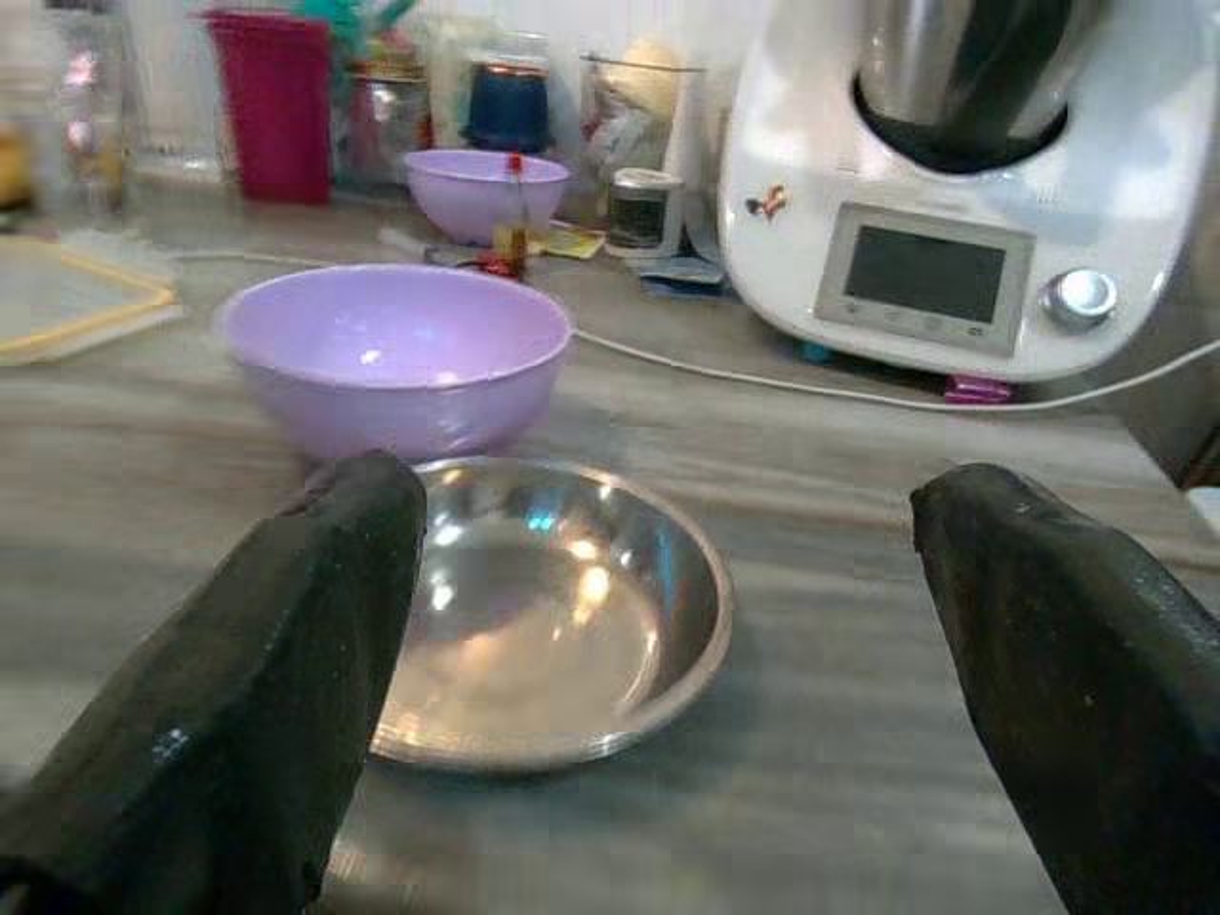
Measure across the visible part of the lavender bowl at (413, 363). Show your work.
Real span ≈ 11.7 cm
Edges: (228, 356), (559, 369)
Apparent span = √((559 - 228)² + (369 - 356)²) = 331 px
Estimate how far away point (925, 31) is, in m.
0.47
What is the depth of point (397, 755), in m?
0.18
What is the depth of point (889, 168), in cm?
49.6
